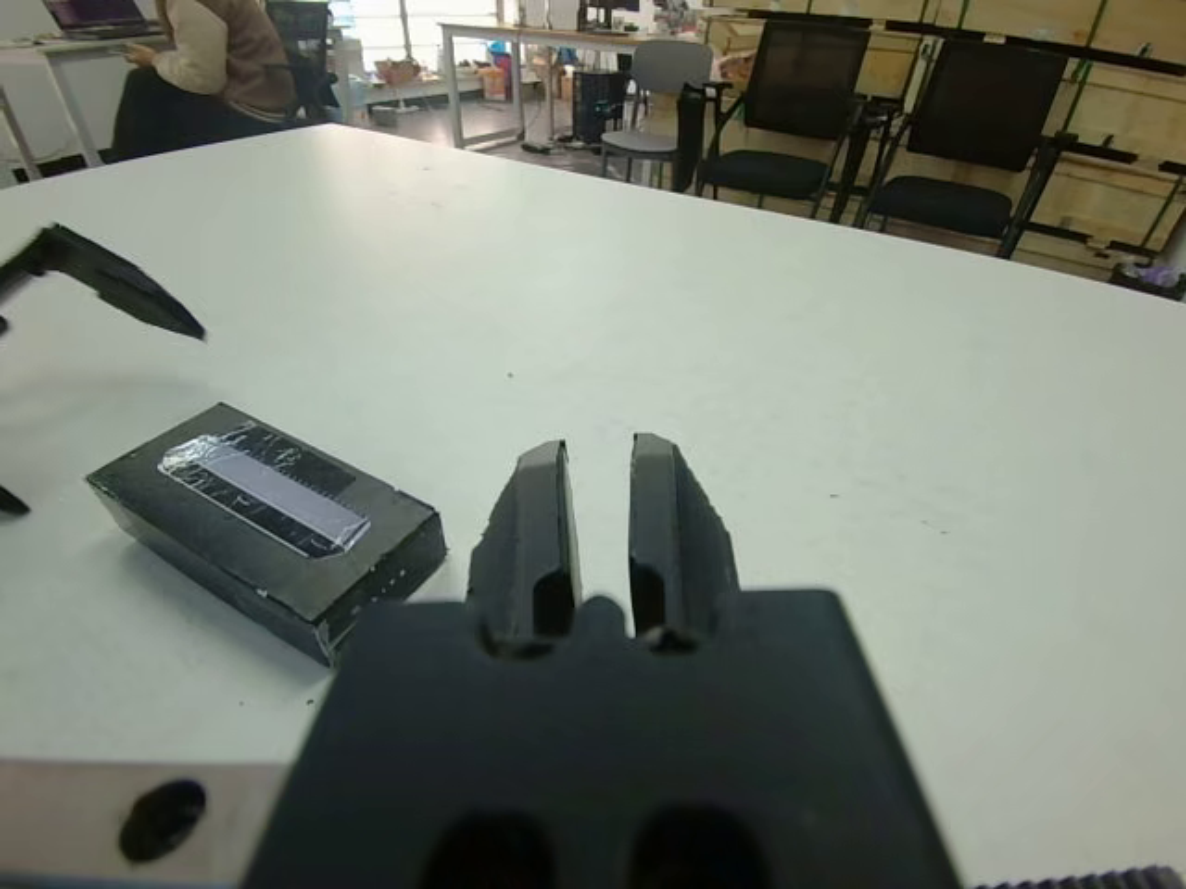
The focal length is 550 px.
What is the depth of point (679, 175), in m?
2.349
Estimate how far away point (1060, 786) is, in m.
0.155
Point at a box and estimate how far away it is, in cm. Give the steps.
Pixel: (299, 538)
Edge pixels: (216, 593), (311, 447)
Span in pixels = sqrt((311 - 216)^2 + (593 - 447)^2) = 174 px
Real span: about 6.0 cm
Depth = focal length * real span / span in pixels = 550 * 6.0 / 174 = 19.0 cm
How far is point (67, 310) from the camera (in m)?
0.348
